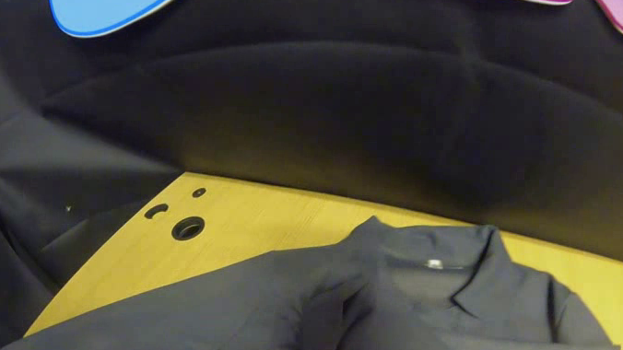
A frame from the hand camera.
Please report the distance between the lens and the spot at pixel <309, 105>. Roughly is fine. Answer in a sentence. The estimated depth of the spot at pixel <309, 105> from the camera is 297 millimetres.
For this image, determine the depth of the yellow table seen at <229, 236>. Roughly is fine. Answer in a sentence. Measured from the camera, the yellow table seen at <229, 236> is 390 millimetres away.
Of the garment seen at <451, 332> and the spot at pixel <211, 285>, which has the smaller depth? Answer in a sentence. Between the garment seen at <451, 332> and the spot at pixel <211, 285>, the lens is nearest to the garment seen at <451, 332>.
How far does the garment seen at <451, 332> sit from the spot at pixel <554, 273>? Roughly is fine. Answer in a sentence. The 3D distance between the spot at pixel <554, 273> and the garment seen at <451, 332> comes to 192 millimetres.
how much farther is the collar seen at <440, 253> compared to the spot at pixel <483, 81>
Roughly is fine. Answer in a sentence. The distance from the camera to the collar seen at <440, 253> exceeds that to the spot at pixel <483, 81> by 103 millimetres.
